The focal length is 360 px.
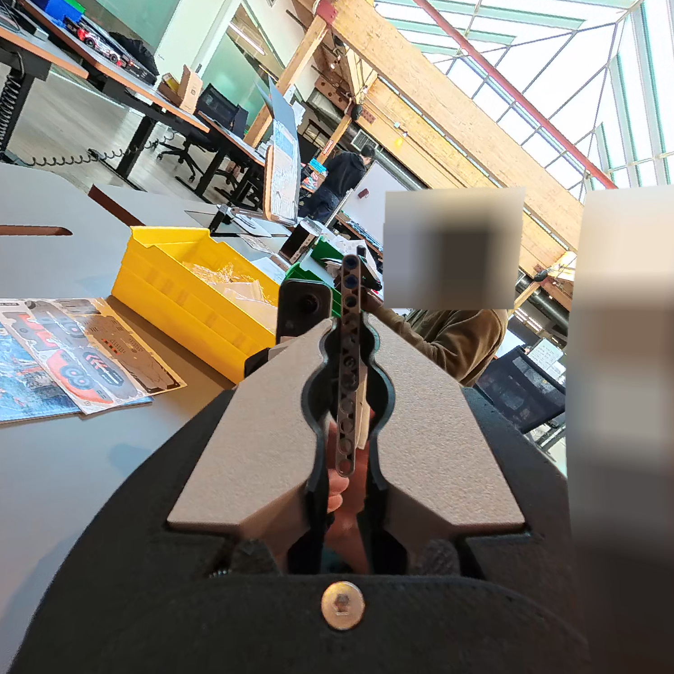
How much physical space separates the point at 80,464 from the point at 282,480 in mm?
316

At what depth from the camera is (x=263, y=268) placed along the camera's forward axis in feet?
3.52

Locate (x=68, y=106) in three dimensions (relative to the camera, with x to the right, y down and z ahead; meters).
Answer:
(-2.606, -2.258, 3.811)

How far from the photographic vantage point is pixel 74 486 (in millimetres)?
288

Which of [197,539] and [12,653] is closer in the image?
[197,539]

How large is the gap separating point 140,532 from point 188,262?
2.198 feet

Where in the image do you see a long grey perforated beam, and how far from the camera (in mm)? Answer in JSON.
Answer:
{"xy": [348, 369], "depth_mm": 135}

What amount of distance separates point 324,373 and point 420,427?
0.106ft

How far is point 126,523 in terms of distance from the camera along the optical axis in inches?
2.57

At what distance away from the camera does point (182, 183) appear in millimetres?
4268

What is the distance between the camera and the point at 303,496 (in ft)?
0.23

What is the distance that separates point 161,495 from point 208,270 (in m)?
0.61

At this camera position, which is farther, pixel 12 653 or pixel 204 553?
pixel 12 653

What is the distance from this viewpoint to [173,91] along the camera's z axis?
2731mm

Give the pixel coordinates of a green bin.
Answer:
[328, 252]

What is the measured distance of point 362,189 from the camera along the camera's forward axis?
3814 mm

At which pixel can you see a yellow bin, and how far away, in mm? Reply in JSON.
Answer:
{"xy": [183, 308], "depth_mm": 501}

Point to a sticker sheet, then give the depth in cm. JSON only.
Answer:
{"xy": [80, 350], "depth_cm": 40.1}

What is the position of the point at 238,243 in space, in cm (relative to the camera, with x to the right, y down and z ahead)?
(-29.6, -28.7, 115.4)

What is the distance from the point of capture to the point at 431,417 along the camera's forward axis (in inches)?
3.32

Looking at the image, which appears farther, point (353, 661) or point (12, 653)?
point (12, 653)
